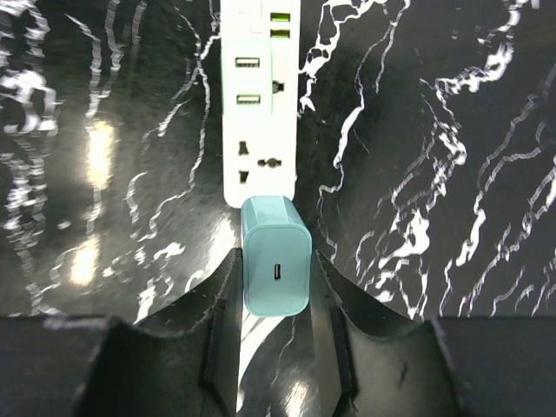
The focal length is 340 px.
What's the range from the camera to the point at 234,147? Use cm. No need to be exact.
Maybe 23 cm.

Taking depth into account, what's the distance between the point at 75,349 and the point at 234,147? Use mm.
They're about 204 mm apart.

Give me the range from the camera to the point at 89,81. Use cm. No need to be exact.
Its depth is about 23 cm.

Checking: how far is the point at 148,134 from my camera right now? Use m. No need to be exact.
I'd say 0.25 m.

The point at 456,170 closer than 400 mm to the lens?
yes

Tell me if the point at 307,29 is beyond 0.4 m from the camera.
no

